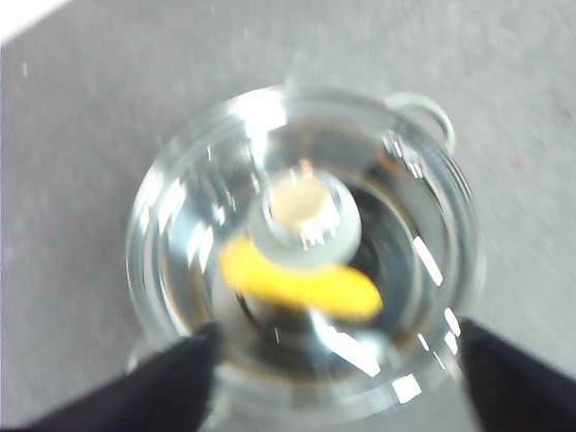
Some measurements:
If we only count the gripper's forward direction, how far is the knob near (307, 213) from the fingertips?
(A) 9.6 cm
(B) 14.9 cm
(B)
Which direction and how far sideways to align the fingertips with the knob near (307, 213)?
left 1.8 cm
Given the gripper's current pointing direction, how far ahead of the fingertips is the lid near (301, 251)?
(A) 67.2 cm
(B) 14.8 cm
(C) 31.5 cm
(B)
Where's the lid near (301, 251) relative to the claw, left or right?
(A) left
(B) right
(A)
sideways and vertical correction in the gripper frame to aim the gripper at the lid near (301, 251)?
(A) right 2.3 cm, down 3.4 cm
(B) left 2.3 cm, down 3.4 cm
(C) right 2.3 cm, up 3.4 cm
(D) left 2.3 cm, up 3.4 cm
(B)
